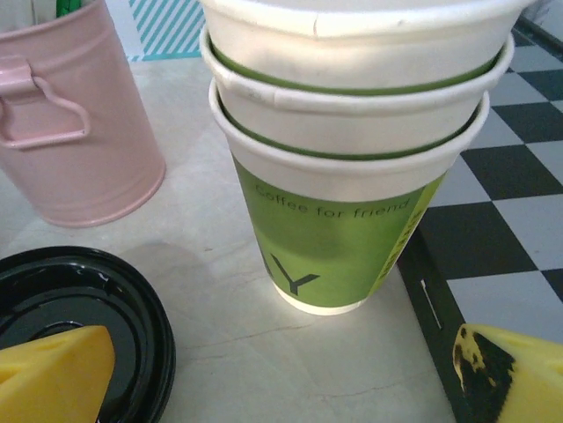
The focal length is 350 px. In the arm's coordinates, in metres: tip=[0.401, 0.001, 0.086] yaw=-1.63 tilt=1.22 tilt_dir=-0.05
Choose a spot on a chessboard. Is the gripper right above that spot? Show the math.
Chessboard: pixel (481, 260)
Spot straight below the gripper: (286, 415)
Offset right in the picture ≈ 0.085 m
Offset up in the picture ≈ 0.047 m
Picture right, in the arm's axes = (cos(yaw), sin(yaw)) = (cos(-1.63), sin(-1.63)) = (-0.059, -0.998)
Picture up, in the arm's axes = (-sin(yaw), cos(yaw)) = (0.998, -0.059)
Move = offset right × picture right + offset up × picture up = 0.085 × (-0.059, -0.998) + 0.047 × (0.998, -0.059) = (0.042, -0.088) m
Goal = tip + move = (0.401, 0.001) + (0.042, -0.088) = (0.443, -0.087) m
Length of the move = √(0.042² + (-0.088)²) = 0.098 m
Lined up (within 0.02 m)? 0.098 ≥ 0.02, so no
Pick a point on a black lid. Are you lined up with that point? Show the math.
Black lid: pixel (57, 290)
Spot straight below the gripper: (286, 415)
Offset right in the picture ≈ -0.100 m
Offset up in the picture ≈ 0.040 m
Picture right, in the arm's axes = (cos(yaw), sin(yaw)) = (cos(-1.63), sin(-1.63)) = (-0.059, -0.998)
Picture up, in the arm's axes = (-sin(yaw), cos(yaw)) = (0.998, -0.059)
Move = offset right × picture right + offset up × picture up = -0.100 × (-0.059, -0.998) + 0.040 × (0.998, -0.059) = (0.046, 0.097) m
Goal = tip + move = (0.401, 0.001) + (0.046, 0.097) = (0.447, 0.098) m
Length of the move = √(0.046² + 0.097²) = 0.107 m
Lined up (within 0.02 m)? 0.107 ≥ 0.02, so no
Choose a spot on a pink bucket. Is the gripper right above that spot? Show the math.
Pink bucket: pixel (81, 154)
Spot straight below the gripper: (286, 415)
Offset right in the picture ≈ -0.107 m
Offset up in the picture ≈ 0.111 m
Picture right, in the arm's axes = (cos(yaw), sin(yaw)) = (cos(-1.63), sin(-1.63)) = (-0.059, -0.998)
Picture up, in the arm's axes = (-sin(yaw), cos(yaw)) = (0.998, -0.059)
Move = offset right × picture right + offset up × picture up = -0.107 × (-0.059, -0.998) + 0.111 × (0.998, -0.059) = (0.117, 0.100) m
Goal = tip + move = (0.401, 0.001) + (0.117, 0.100) = (0.518, 0.101) m
Length of the move = √(0.117² + 0.100²) = 0.154 m
Lined up (within 0.02 m)? 0.154 ≥ 0.02, so no
